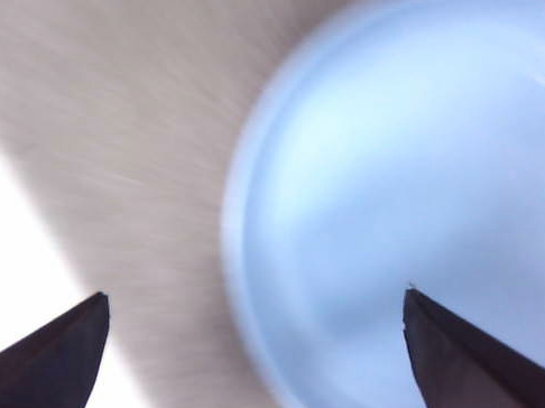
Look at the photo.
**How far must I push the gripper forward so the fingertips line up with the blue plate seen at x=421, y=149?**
9.9 cm

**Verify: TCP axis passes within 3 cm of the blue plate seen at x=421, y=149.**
No

